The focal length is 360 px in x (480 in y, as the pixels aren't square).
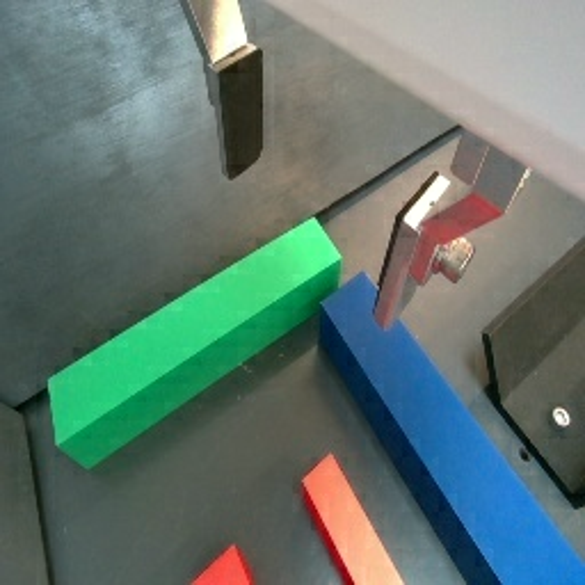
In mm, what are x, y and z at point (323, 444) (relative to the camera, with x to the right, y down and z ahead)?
(25, 73, 234)

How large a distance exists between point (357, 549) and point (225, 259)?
0.183m

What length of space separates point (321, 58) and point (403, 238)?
23.9 centimetres

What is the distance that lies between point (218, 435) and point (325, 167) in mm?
190

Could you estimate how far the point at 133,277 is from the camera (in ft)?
0.874

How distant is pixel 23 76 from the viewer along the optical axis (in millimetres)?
237

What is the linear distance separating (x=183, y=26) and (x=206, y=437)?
227 mm

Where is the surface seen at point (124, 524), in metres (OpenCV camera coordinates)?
(-0.098, 0.105, 0.217)

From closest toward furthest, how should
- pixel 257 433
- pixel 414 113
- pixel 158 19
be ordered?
pixel 257 433 < pixel 158 19 < pixel 414 113

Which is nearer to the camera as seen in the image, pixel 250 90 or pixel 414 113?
pixel 250 90

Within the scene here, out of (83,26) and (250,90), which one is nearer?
(250,90)

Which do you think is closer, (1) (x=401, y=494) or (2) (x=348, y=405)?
(1) (x=401, y=494)

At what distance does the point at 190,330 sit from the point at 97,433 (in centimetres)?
7.2

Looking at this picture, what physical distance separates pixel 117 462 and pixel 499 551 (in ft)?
0.731

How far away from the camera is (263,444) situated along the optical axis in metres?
0.235

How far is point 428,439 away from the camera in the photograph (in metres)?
0.196

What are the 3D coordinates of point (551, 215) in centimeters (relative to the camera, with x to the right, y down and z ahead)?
(23.7, -5.3, 31.5)

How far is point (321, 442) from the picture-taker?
23.5 centimetres

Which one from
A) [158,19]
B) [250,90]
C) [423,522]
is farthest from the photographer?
[158,19]

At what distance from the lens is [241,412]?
0.246 m

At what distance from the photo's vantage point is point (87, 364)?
0.740ft

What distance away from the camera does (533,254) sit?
0.297 m

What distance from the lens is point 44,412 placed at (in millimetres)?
251
